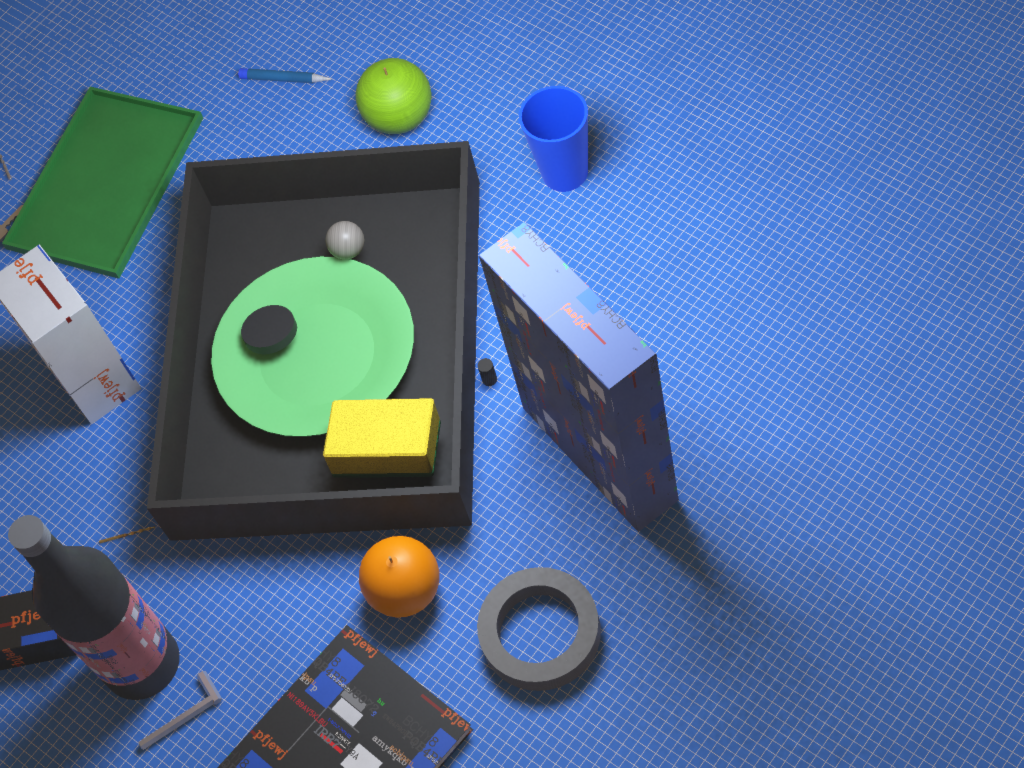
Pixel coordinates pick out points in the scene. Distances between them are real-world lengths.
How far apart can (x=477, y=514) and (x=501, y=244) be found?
0.315 metres

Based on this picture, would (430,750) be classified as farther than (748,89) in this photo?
No

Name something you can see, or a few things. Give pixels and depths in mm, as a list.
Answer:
- ball [344,240]: 1933 mm

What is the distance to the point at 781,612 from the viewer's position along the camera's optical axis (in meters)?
1.735

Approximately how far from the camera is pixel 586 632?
5.664 ft

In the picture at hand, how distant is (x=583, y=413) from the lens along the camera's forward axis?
1674 mm

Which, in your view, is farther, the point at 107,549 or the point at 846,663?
the point at 107,549

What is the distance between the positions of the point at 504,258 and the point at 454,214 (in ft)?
1.256

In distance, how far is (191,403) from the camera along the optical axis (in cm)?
192.9

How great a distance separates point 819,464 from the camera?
180.0 cm

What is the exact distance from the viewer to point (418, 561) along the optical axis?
174.1 centimetres

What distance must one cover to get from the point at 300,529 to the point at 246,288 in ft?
0.914

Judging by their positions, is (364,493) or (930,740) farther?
(364,493)

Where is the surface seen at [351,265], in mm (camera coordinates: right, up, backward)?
(-166, 122, -1955)

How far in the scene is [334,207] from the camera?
6.632 ft

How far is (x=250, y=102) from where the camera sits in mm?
2111

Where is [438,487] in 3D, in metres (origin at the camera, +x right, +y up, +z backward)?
(-0.068, -0.096, -1.762)

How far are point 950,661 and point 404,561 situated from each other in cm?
49.9
